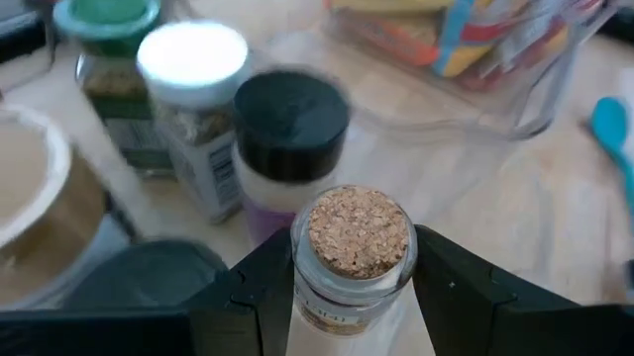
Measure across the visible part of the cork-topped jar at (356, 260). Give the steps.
Real size: about 3.3 cm
Opposite edges: (295, 264), (416, 257)
Size in the image = sqrt((416 - 295)^2 + (264 - 257)^2) = 121 px
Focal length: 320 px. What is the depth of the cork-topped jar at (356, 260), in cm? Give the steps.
Depth = focal length * real size / size in the image = 320 * 3.3 / 121 = 8.7 cm
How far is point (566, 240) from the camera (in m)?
0.241
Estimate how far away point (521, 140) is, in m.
0.301
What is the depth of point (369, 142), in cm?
27.6
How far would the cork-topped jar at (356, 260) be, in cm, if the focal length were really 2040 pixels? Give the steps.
Depth = focal length * real size / size in the image = 2040 * 3.3 / 121 = 55.6 cm
